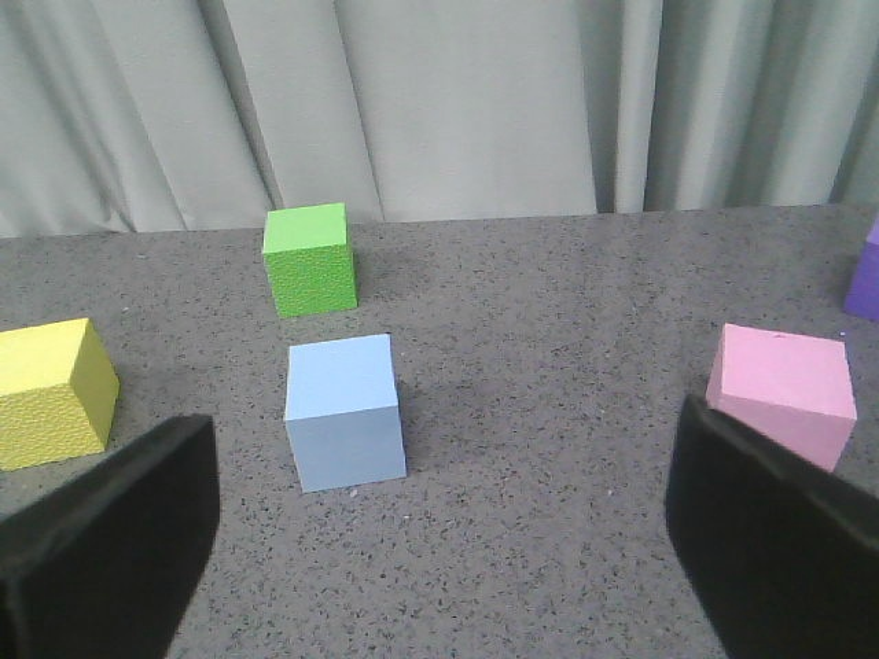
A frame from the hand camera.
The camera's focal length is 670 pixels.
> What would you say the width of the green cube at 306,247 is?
62 mm.
